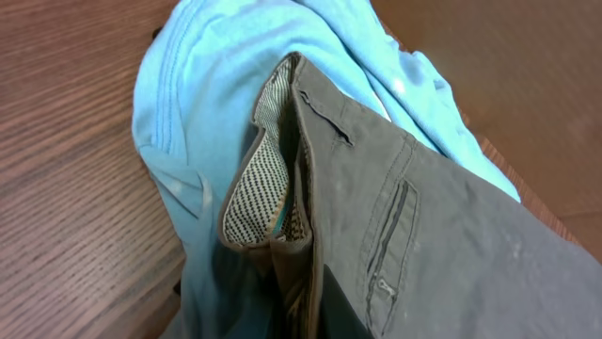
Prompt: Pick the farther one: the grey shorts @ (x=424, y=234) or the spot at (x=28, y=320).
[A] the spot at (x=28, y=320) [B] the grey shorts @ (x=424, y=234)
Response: [B]

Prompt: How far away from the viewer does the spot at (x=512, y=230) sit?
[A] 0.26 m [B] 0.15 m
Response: [A]

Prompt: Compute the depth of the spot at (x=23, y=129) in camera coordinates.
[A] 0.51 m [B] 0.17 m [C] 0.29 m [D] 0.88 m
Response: [B]

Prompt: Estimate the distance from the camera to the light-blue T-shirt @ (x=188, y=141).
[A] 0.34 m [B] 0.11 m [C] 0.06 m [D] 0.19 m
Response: [D]

